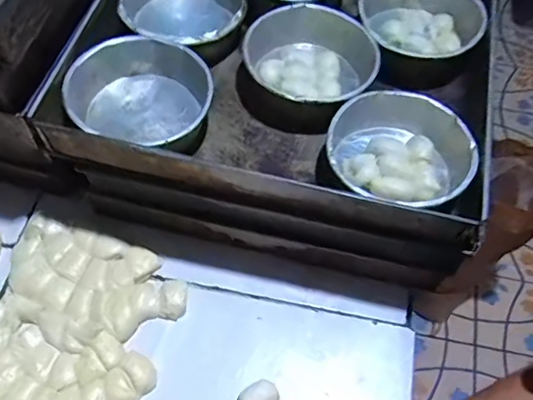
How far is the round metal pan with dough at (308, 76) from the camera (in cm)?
57.4
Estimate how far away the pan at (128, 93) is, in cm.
54.3
